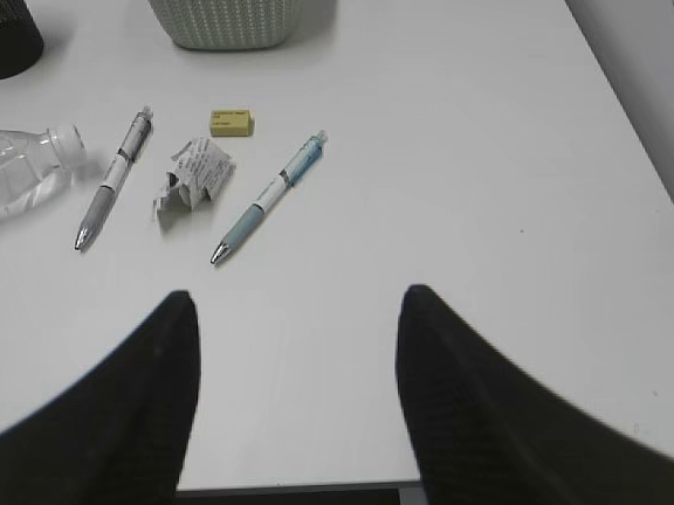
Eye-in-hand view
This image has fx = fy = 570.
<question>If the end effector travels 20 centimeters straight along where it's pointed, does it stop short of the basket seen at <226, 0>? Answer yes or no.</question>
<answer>yes</answer>
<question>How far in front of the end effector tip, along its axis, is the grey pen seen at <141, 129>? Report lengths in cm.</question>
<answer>roughly 36.1 centimeters</answer>
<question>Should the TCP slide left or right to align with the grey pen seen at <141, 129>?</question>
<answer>left</answer>
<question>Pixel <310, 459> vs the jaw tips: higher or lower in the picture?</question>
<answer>lower</answer>
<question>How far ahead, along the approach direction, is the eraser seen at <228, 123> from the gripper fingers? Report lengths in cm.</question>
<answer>roughly 35.7 centimeters</answer>
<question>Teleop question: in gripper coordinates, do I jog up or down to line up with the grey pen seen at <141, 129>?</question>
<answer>down</answer>
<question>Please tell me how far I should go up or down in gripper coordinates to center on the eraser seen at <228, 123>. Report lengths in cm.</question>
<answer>down by 5.4 centimeters</answer>
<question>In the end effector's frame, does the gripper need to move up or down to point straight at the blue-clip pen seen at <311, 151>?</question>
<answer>down</answer>
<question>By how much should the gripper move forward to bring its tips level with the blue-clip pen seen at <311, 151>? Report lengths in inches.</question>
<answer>roughly 12.9 inches</answer>
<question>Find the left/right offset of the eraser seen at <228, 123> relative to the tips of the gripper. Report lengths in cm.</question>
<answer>left by 5.1 centimeters</answer>
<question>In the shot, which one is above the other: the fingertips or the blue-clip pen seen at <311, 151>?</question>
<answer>the blue-clip pen seen at <311, 151></answer>
